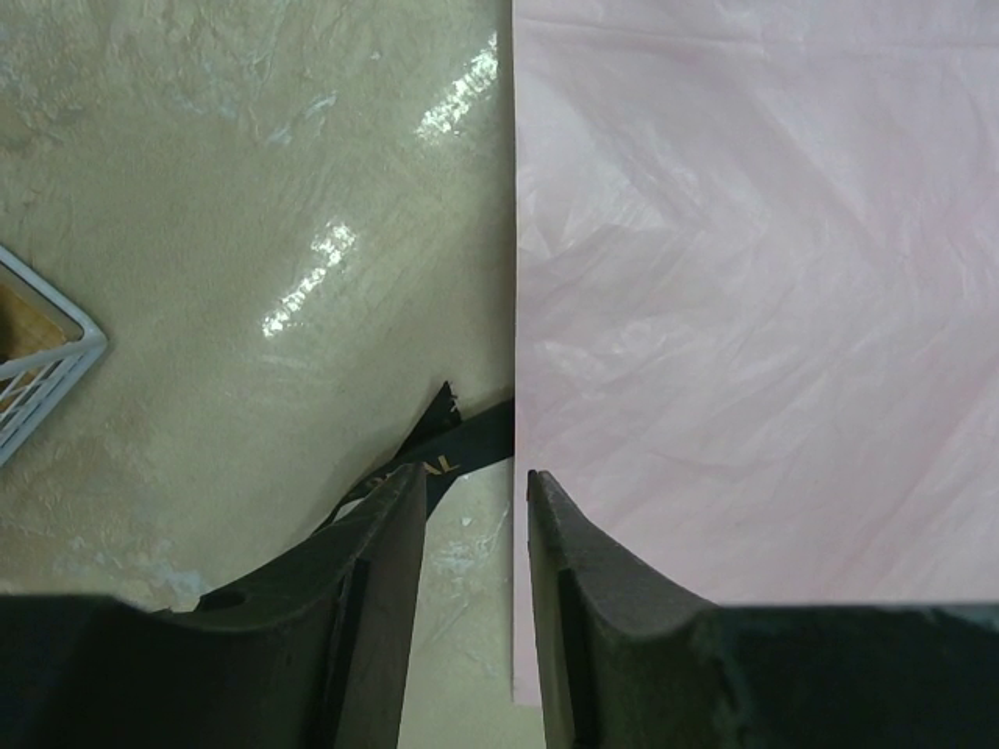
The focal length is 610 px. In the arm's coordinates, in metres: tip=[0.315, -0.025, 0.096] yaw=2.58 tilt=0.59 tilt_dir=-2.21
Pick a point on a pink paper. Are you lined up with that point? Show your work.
Pink paper: pixel (757, 180)
Spot straight below the gripper: (473, 390)
Offset right in the picture ≈ 0.096 m
Offset up in the picture ≈ 0.076 m
Picture right, in the arm's axes = (cos(yaw), sin(yaw)) = (cos(2.58), sin(2.58)) = (-0.846, 0.533)
Picture up, in the arm's axes = (-sin(yaw), cos(yaw)) = (-0.533, -0.846)
Move = offset right · picture right + offset up · picture up = 0.096 · (-0.846, 0.533) + 0.076 · (-0.533, -0.846) = (-0.122, -0.013) m
Target = tip + move = (0.315, -0.025) + (-0.122, -0.013) = (0.193, -0.038) m
Distance to move = √((-0.122)² + (-0.013)²) = 0.123 m
Lined up (within 0.02 m)? 0.123 ≥ 0.02, so no
